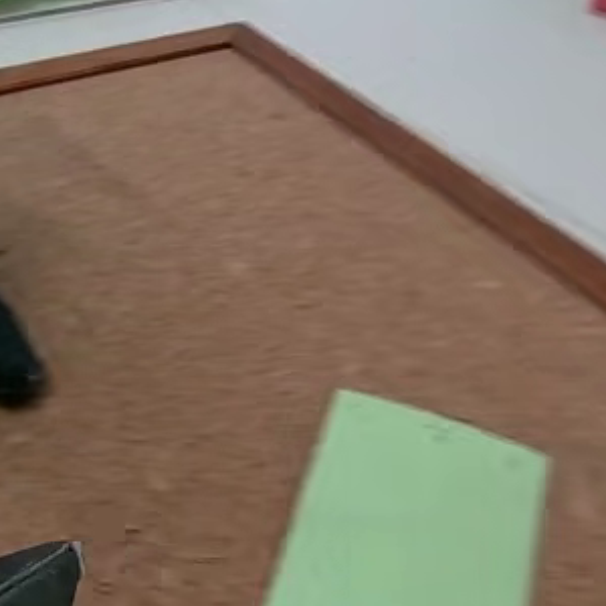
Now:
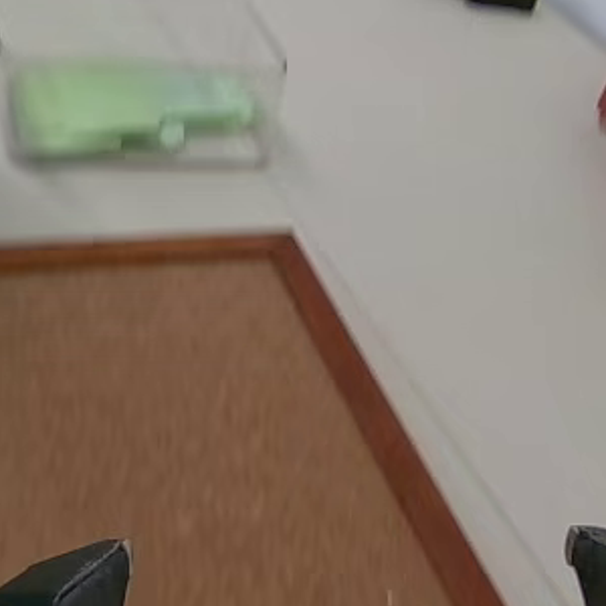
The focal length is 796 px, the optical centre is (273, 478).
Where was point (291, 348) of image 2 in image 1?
[284, 114]
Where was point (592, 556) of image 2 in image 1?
on the gripper
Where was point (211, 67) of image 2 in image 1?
out of view
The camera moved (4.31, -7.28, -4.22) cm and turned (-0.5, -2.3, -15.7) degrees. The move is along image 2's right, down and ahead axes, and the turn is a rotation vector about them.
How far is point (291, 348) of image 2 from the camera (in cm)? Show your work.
In image 1: (284, 114)
Lens distortion: small
With the camera's turn undone = (284, 114) rotated by (0.5, 2.3, 15.7) degrees = (416, 125)
Shift in y = 125 - 348 = -223 px
Pixels from centre = 125 - 478 = -353 px
Depth = (focal length * move down - pixels from centre * move ahead) / shift = (796 * (-7.28) - (-353) * (-4.22)) / (-223) = (-5794.88 - 1489.66) / (-223) = -7284.54 / (-223) = 32.7 cm
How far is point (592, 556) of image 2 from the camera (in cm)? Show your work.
In image 1: it moves with the camera, so can't triangulate
Estimated depth ~ 10.0 cm
